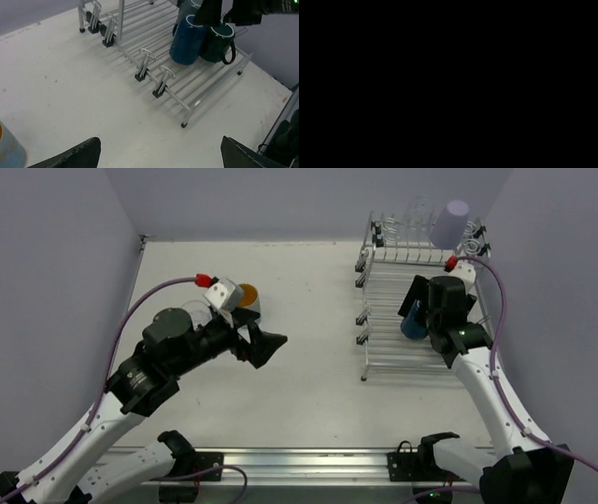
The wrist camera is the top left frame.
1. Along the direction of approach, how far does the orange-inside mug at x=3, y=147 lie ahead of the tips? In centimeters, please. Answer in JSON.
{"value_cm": 10.4}
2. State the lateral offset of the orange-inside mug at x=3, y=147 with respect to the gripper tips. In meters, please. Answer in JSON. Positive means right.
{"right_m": -0.252}
